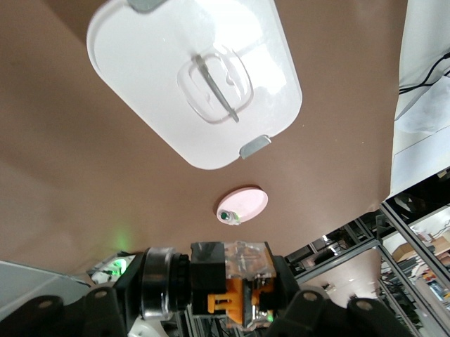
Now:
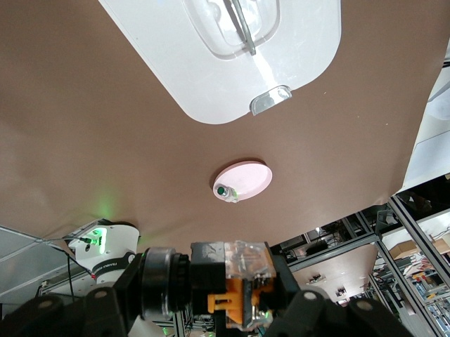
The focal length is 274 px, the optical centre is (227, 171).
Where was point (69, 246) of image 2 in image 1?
[92, 279]
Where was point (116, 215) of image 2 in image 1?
[132, 246]
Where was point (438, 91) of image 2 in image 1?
[401, 111]
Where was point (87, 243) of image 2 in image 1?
[109, 275]
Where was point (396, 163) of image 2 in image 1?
[380, 173]
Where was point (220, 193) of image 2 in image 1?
[223, 218]
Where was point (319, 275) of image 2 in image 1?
[328, 284]
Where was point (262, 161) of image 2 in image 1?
[257, 186]
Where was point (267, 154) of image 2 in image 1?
[261, 180]
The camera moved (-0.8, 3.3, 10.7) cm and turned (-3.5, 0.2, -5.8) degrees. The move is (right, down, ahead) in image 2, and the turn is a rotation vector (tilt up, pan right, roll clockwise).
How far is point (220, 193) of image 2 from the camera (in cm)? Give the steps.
Same point in image 1: (223, 218)
Lens distortion: small
Corrected for the turn = (223, 218) rotated by (3.5, -0.2, 5.8) degrees = (218, 200)
Shift in y = 200 - 193 = 7 px, too small to triangulate
Estimated depth ≈ 81.9 cm
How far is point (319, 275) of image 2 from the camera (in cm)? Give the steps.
Same point in image 1: (328, 284)
Lens distortion: small
Corrected for the turn = (328, 284) rotated by (3.5, -0.2, 5.8) degrees = (314, 274)
Shift in x = 314 - 319 = -5 px, too small to triangulate
Estimated depth ≈ 220.8 cm
